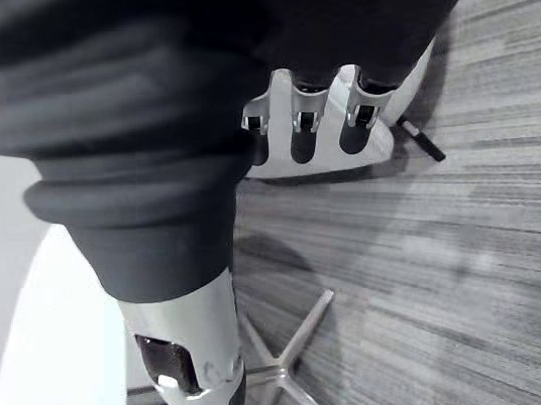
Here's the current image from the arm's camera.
<question>depth from camera for the point at <315, 58>
(Unit: meters) Reply in plain English.</question>
<answer>It's about 0.078 metres away.</answer>
<question>Depth-wise, the point at <15, 90> or the point at <402, 243>: which comes first? Reply in plain English.</question>
<answer>The point at <15, 90> is the nearer one.</answer>
<question>So how far away from us is the point at <229, 363> in this picture? (Unit: meters) Reply in plain English.</question>
<answer>About 0.084 metres from the camera.</answer>
<question>What is the distance between the camera and the point at <350, 373>? (Unit: meters) Reply in plain English.</question>
<answer>It's 0.661 metres away.</answer>
<question>is the point at <339, 39> closer than 0.2 metres to the camera
Write 1 for yes and 0 for no.</question>
<answer>1</answer>
<question>Let me know the depth of the point at <410, 235>. (Unit: meters) Reply in plain English.</question>
<answer>Its depth is about 0.655 metres.</answer>
<question>The point at <315, 58> and the point at <350, 373>: distance? (Unit: meters) Reply in plain English.</question>
<answer>Roughly 0.734 metres in a straight line.</answer>
